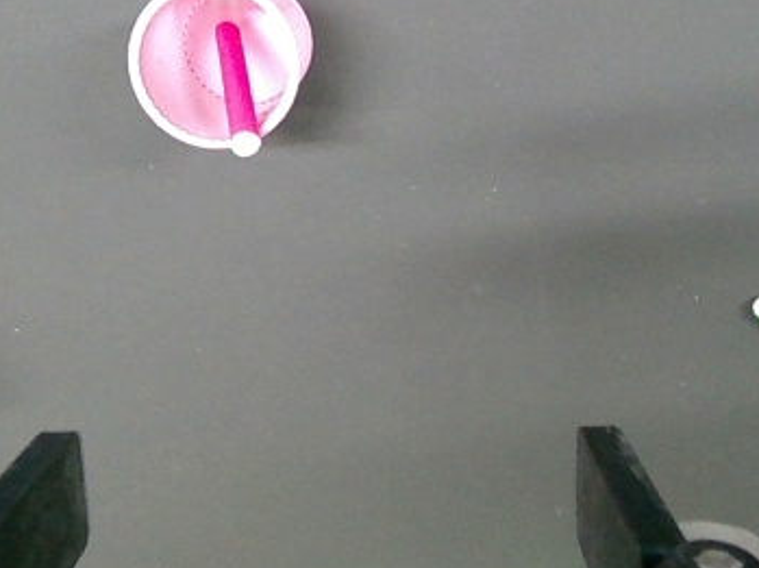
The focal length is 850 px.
What's the sideways correction so the jaws line up with the pink marker at (242, 122)? Roughly is fine.
Answer:
left 65 millimeters
Where is the pink marker at (242, 122) vertically relative to where my hand is pointing, in the wrist camera image? Roughly is fine.
Answer:
up 60 millimeters
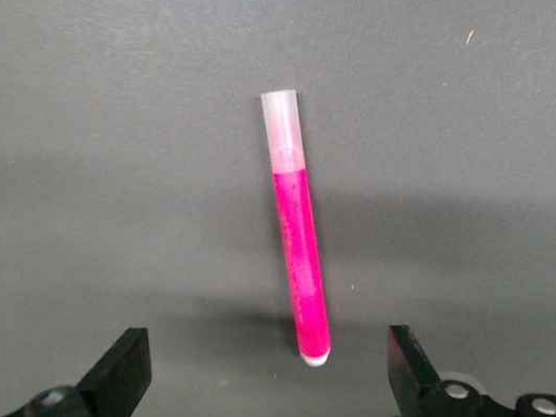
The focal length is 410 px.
What's the sideways correction so the jaws line up with the pink marker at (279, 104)? Roughly is fine.
Answer:
right 3 millimeters
Where is the pink marker vertically relative to where my hand is pointing, in the wrist camera image? Roughly is fine.
Answer:
up 102 millimeters
